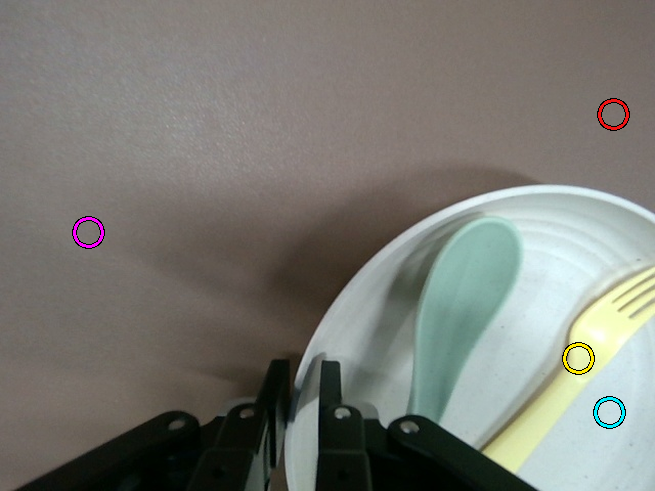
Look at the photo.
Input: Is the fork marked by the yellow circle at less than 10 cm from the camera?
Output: No
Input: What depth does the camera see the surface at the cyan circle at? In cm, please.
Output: Somewhere near 18.0 cm.
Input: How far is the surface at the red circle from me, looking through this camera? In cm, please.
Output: Roughly 17.7 cm from the viewpoint.
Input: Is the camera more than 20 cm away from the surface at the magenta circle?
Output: No
